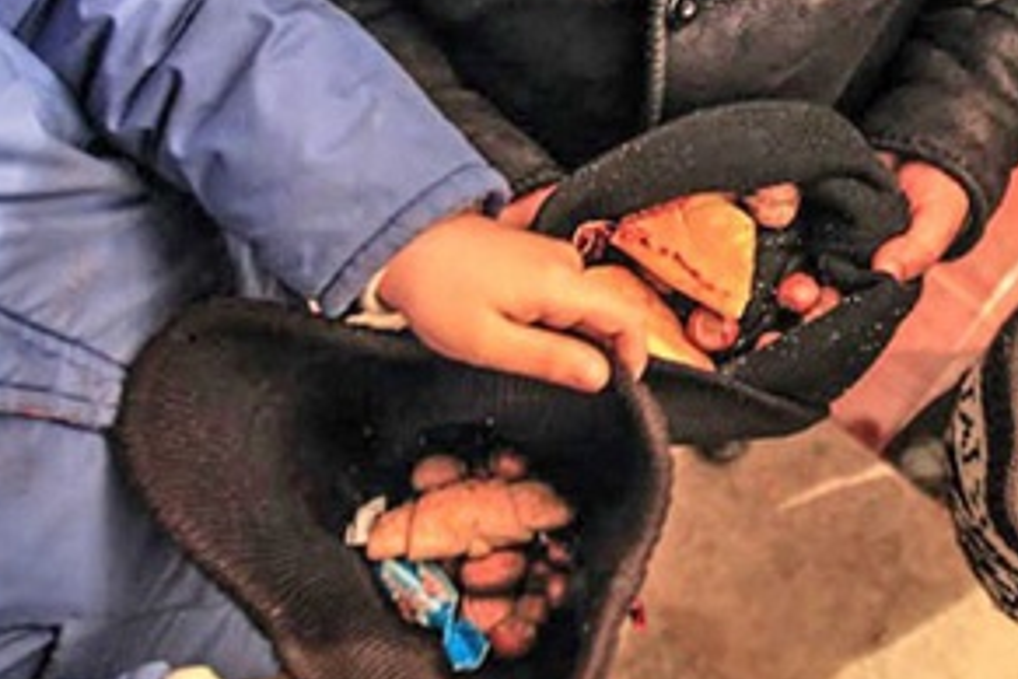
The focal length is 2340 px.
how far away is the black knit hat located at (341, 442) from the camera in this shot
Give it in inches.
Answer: 39.9
